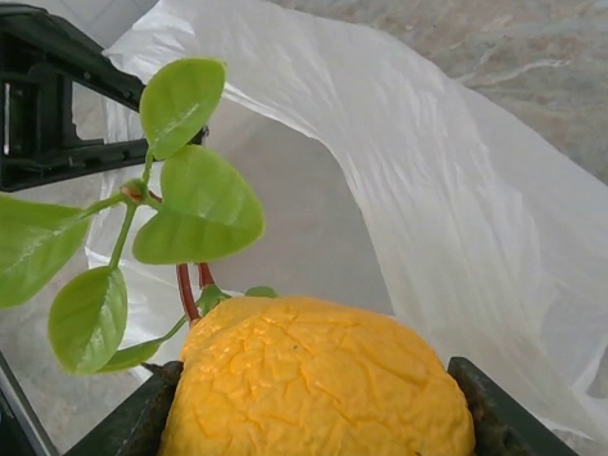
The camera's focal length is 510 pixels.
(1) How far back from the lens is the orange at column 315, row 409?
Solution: Approx. 6.9cm
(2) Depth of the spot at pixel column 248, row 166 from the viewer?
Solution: Approx. 47.7cm
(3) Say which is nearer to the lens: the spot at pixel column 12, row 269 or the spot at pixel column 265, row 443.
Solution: The spot at pixel column 265, row 443
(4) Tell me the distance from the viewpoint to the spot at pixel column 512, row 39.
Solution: Approx. 42.3cm
